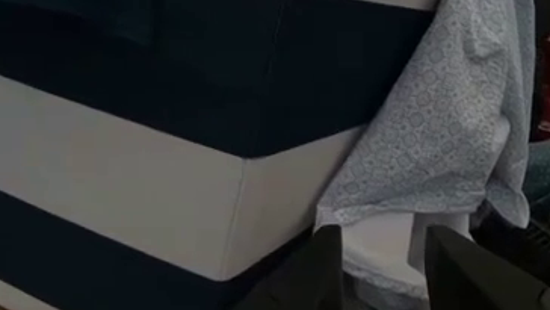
**I need the actual distance from pixel <340, 132> to the striped bin at pixel <83, 115>, not the on-screen one.**
About 4.6 inches.

**How far off is the striped bin at pixel <83, 115> from whoever took this picture?**
About 8.6 inches.

**Any idea how far pixel <109, 35> is from pixel <210, 24>?**
About 1.7 inches.

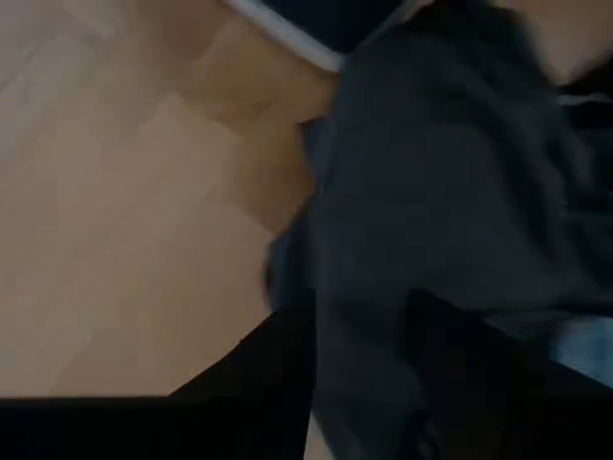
**I need the actual distance from pixel <565, 58> to the garment at pixel <464, 192>, not the on-screen one.**
About 4.0 inches.

**How far off is the garment at pixel <464, 192> from whoever took this picture?**
About 6.4 inches.

**Any idea how far pixel <240, 285> is from pixel <33, 56>?**
About 6.1 inches.

